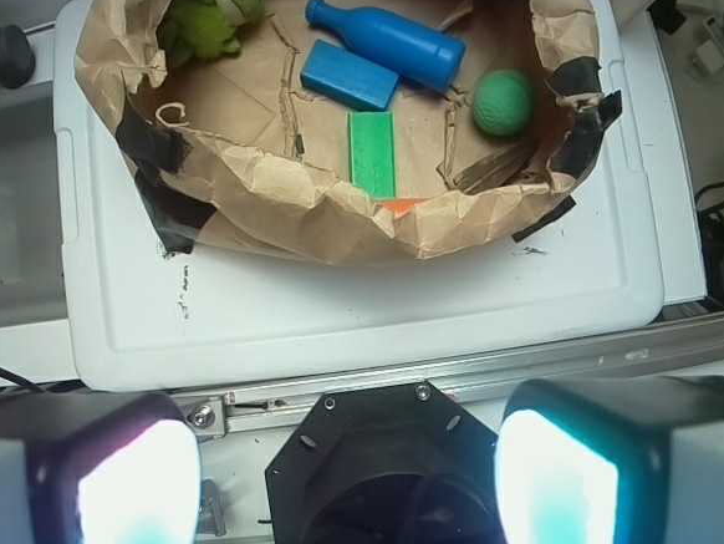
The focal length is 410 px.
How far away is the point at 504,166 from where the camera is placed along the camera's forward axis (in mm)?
275

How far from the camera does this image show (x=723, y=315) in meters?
0.29

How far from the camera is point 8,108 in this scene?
27.1 cm

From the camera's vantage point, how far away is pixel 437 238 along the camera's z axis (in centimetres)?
18.7

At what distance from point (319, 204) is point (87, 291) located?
0.20 m

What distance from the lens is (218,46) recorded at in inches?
10.51

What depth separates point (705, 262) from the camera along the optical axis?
0.955 ft

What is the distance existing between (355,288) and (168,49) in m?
0.20

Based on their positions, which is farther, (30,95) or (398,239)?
(30,95)

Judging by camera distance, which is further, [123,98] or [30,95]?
[30,95]

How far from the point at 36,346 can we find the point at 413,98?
1.046 ft

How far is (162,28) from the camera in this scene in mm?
249

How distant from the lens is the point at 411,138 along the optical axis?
287 mm

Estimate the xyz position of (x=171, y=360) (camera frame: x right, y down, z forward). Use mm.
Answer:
(-128, 60, 266)

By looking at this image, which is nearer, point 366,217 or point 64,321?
point 366,217

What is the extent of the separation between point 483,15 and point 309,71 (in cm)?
13.0

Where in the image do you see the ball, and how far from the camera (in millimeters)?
(503, 101), 254 millimeters

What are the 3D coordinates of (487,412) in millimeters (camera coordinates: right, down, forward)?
(84, 94, 277)
